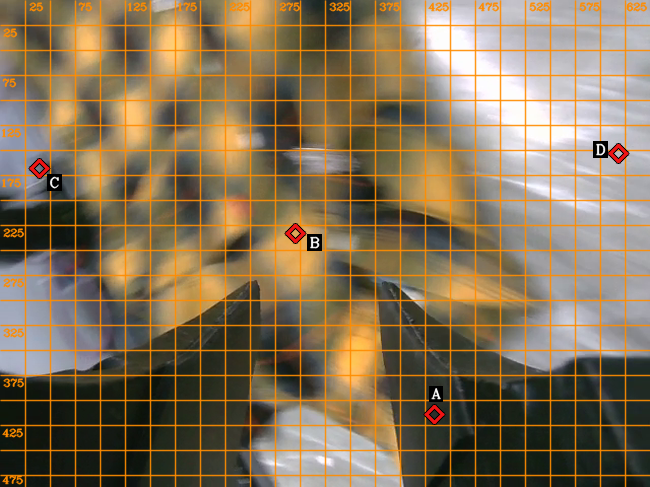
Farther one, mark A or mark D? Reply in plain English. Given mark A and mark D, the farther one from the lens is mark D.
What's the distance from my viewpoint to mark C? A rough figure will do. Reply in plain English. From the viewpoint of this photo, mark C is 592 mm away.
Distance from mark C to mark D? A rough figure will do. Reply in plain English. The distance from mark D to mark C is 708 mm.
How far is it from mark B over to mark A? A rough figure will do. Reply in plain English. The distance from mark B to mark A is 247 mm.
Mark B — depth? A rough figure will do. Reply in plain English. The estimated depth of mark B from the camera is 306 mm.
